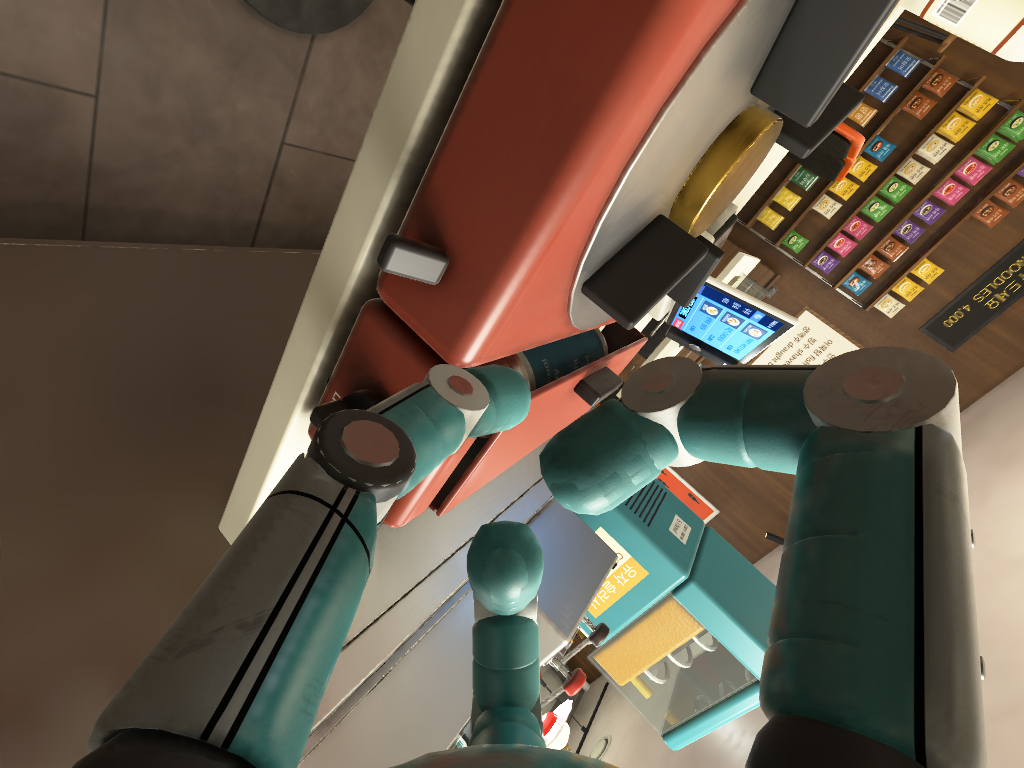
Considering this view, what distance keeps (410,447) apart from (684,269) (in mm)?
184

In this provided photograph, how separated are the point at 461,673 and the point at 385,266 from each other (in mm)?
498

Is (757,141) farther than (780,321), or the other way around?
(780,321)

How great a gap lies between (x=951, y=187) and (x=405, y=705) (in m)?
4.613

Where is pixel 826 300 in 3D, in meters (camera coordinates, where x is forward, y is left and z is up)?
(3.985, -2.630, 0.698)

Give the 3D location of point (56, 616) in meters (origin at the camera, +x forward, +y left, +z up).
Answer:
(0.367, 0.351, -0.179)

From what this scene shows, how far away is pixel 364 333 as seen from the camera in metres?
0.217

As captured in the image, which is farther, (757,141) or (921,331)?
(921,331)

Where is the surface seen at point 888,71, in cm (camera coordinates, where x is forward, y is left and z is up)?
(351.1, -277.4, 230.2)

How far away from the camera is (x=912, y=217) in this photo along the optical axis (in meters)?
3.613

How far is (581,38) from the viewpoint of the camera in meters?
0.146

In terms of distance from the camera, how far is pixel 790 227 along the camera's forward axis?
12.533 ft

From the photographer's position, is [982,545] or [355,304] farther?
[982,545]

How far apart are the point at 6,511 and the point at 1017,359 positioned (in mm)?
5165

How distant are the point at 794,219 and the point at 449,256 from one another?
4670mm

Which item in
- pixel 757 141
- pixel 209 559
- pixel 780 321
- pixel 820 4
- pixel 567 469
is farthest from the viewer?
pixel 780 321

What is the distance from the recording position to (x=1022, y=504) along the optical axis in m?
2.510

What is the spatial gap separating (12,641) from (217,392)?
312 mm

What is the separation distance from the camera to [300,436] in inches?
10.94

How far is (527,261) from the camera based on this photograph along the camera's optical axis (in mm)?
174

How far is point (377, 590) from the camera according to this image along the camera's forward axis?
518 millimetres

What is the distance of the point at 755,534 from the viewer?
465.8 centimetres

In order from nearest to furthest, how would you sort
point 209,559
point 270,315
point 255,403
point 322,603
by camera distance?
point 322,603 → point 209,559 → point 255,403 → point 270,315
